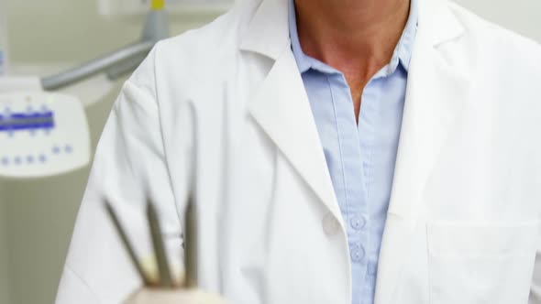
depth from camera for the metal dental instrument near (159, 247)
(in feet) Tell me briefly.
Answer:
Its depth is about 3.4ft.
Assess if the spot at (535, 178) is at a larger distance from the camera than the gray metal arm near (115, 58).
Answer:
No
Okay, the spot at (140, 92) versus the spot at (30, 2): which one's closer to the camera? Tell me briefly.
Answer:
I'd say the spot at (140, 92).
The gray metal arm near (115, 58) to the metal dental instrument near (159, 247), how far? (in feet) Tell me briefly.
Answer:
Roughly 3.5ft in a straight line.
